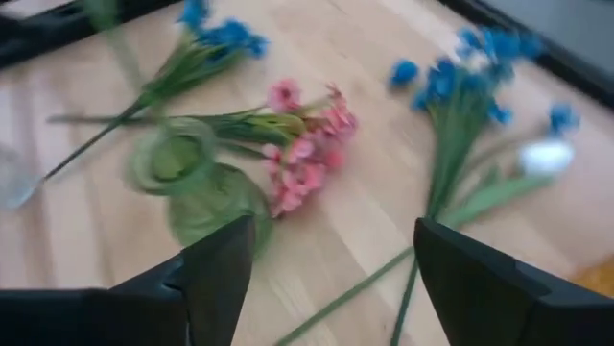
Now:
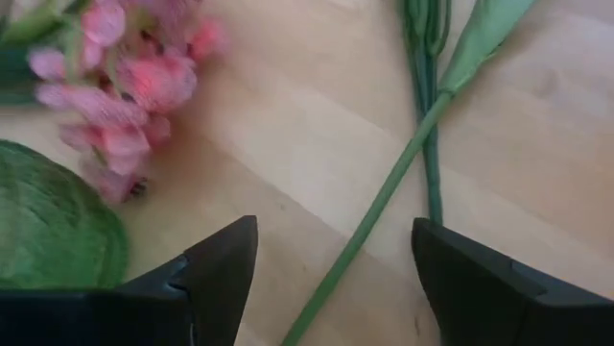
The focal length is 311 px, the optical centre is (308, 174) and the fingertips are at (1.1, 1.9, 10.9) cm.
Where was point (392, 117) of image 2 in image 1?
[408, 228]
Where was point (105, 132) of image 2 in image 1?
[287, 190]
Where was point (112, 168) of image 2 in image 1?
[283, 205]
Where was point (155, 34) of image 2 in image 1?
[318, 155]
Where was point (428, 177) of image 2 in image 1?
[412, 268]
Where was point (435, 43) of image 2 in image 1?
[442, 204]
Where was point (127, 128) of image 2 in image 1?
[296, 193]
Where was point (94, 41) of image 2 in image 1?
[296, 153]
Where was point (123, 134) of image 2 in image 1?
[294, 194]
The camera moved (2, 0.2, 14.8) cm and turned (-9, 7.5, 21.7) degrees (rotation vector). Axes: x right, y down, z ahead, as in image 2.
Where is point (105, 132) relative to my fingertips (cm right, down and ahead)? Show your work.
Match in image 1: (287, 190)
Lens distortion: small
With the camera's turn undone = (287, 190) rotated by (9, -7.5, -21.7) degrees = (245, 157)
Shift in x = 245 - 105 = 140 px
Pixels from centre = 245 - 308 = -63 px
Depth = (focal length * move right - pixels from centre * move ahead) / shift = (311 * 2 - (-63) * 14.8) / 140 = (622 - (-932.4)) / 140 = 1554.4 / 140 = 11.1 cm
Right of the camera ≈ -7.4 cm
Down from the camera ≈ -1.5 cm
From the fingertips = (right, down, depth) - fingertips = (-7.4, -1.5, 11.1) - (1.1, 1.9, 10.9) = (-8.5, -3.4, 0.2) cm
Between the fingers? no
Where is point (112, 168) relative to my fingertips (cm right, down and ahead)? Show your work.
Match in image 1: (283, 205)
Lens distortion: small
With the camera's turn undone = (283, 205) rotated by (9, -7.5, -21.7) degrees = (247, 172)
Shift in x = 247 - 112 = 135 px
Pixels from centre = 247 - 308 = -61 px
Depth = (focal length * move right - pixels from centre * move ahead) / shift = (311 * 2 - (-61) * 14.8) / 135 = (622 - (-902.8)) / 135 = 1524.8 / 135 = 11.3 cm
Right of the camera = (x - centre x) * depth / focal length = (112 - 308) * 11.3 / 311 = -7.1 cm
Down from the camera = (y - centre y) * depth / focal length = (168 - 174) * 11.3 / 311 = -0.2 cm
From the fingertips = (right, down, depth) - fingertips = (-7.1, -0.2, 11.3) - (1.1, 1.9, 10.9) = (-8.2, -2.1, 0.4) cm
Between the fingers? no
